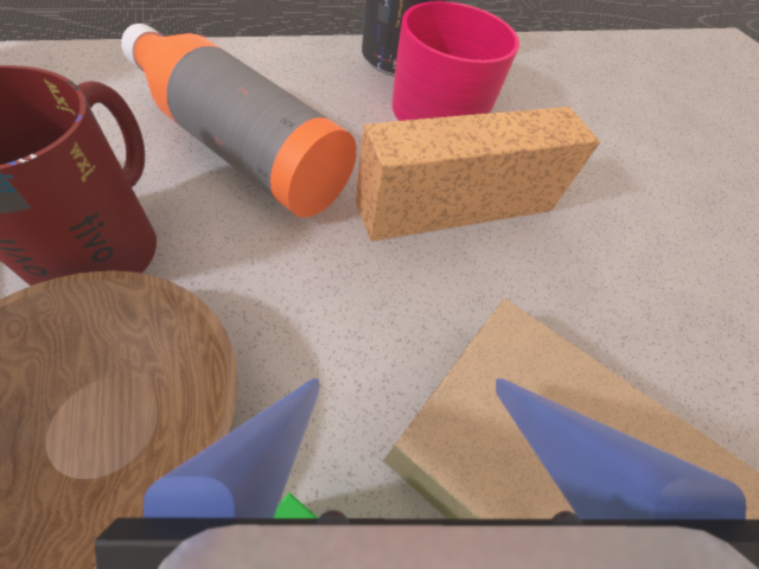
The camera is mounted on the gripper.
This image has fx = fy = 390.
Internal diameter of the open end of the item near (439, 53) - 8.4 cm
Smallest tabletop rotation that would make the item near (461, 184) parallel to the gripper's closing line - 18 degrees
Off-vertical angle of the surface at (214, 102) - 47 degrees
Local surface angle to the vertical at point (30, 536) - 51 degrees
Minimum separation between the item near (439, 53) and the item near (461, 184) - 4.9 cm
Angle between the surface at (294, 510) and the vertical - 89 degrees
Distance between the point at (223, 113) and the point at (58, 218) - 10.8 cm
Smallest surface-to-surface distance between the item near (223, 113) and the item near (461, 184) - 1.0 cm
